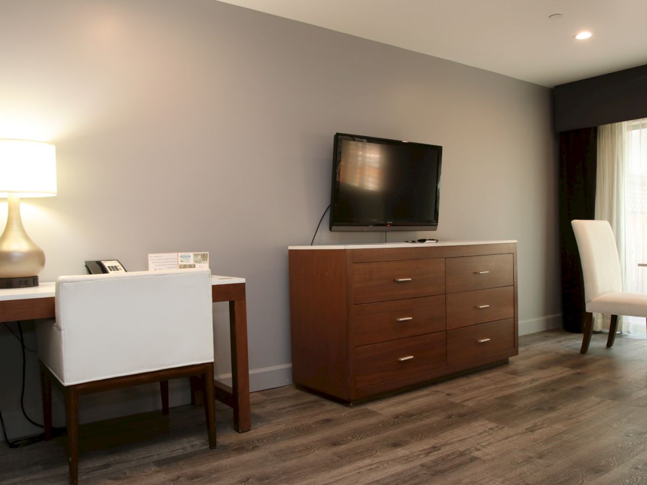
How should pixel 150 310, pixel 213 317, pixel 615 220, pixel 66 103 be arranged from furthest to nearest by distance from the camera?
1. pixel 615 220
2. pixel 213 317
3. pixel 66 103
4. pixel 150 310

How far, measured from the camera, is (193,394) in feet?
9.60

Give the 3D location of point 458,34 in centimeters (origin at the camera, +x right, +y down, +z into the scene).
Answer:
(95, -147, 372)

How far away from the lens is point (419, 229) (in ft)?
13.1

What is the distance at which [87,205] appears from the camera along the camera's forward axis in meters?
2.65

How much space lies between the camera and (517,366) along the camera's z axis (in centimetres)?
367

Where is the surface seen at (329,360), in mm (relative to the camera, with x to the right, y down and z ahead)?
(32, 667, 2975)

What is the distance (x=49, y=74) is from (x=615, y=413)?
3260mm

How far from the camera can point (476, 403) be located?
9.33 feet

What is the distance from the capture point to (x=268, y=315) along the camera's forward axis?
3.29m

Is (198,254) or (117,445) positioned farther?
(198,254)

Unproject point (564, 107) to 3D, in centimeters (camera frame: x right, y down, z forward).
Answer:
(231, -130, 507)

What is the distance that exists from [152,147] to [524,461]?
2.33 meters

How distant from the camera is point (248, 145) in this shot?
3.20 m

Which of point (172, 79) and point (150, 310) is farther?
point (172, 79)

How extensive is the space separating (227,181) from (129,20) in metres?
0.99

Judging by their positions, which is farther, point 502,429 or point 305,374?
point 305,374

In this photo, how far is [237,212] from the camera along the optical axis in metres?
3.16

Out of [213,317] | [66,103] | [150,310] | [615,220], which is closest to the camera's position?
[150,310]

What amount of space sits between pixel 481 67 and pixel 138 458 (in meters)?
3.94

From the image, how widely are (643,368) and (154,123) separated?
136 inches

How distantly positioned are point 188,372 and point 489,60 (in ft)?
11.4

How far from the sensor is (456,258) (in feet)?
11.2
